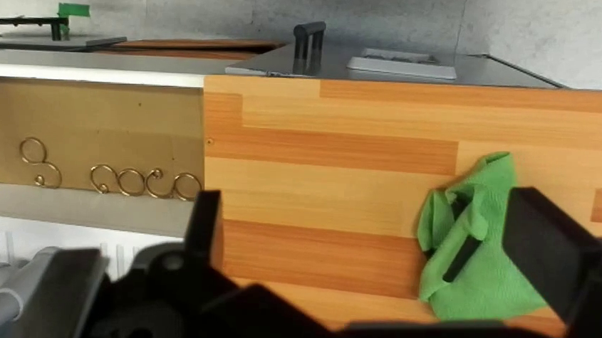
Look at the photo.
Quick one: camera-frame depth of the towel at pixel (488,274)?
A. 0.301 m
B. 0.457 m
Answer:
B.
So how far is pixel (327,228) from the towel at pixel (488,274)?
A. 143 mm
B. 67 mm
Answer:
A.
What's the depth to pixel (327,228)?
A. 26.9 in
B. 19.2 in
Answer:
B.
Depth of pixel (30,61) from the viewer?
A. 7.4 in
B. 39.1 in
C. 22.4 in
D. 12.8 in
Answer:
C.
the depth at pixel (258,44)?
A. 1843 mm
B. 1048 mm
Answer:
B.
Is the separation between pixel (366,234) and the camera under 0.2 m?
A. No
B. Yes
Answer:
A.
